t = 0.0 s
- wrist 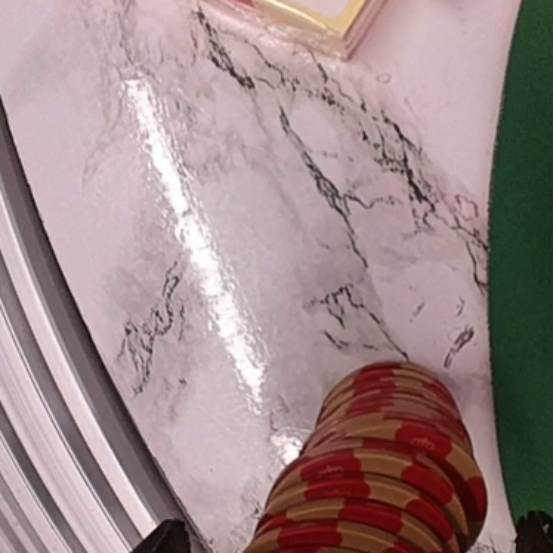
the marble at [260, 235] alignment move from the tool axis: left by 2.5 cm; up by 4.2 cm
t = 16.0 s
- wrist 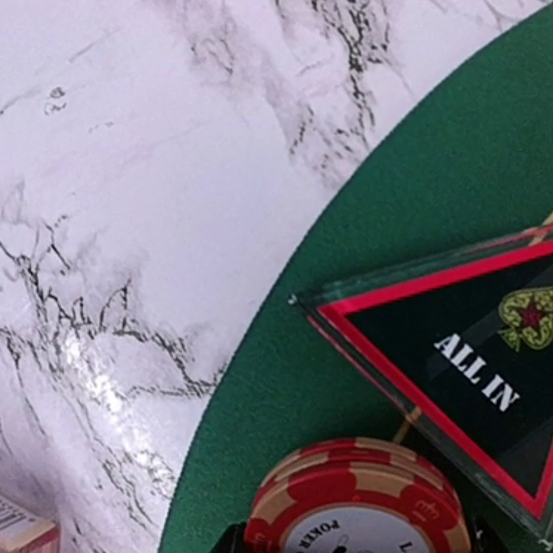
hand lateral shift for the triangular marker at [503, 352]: right by 2.8 cm
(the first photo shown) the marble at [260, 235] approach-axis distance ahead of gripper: 6.5 cm
